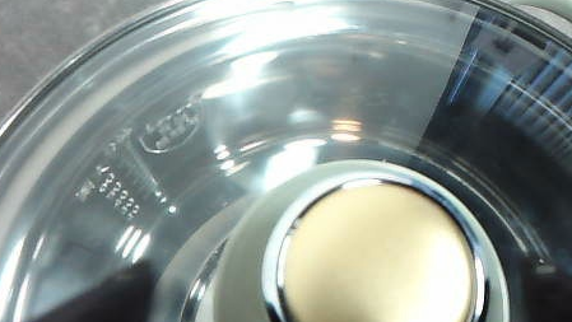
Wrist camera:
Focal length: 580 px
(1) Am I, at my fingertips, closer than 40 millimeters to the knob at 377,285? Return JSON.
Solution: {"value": true}
